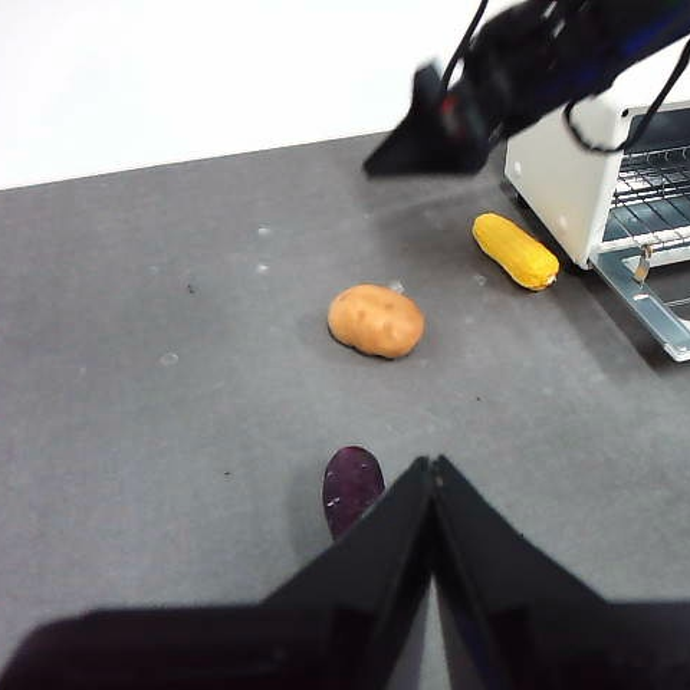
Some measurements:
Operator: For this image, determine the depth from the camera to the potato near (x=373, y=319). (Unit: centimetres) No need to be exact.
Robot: Maybe 57 centimetres.
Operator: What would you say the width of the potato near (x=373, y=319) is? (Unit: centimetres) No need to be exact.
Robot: Probably around 6 centimetres.
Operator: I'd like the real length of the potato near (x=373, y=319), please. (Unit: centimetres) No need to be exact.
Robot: I'd guess 9 centimetres.
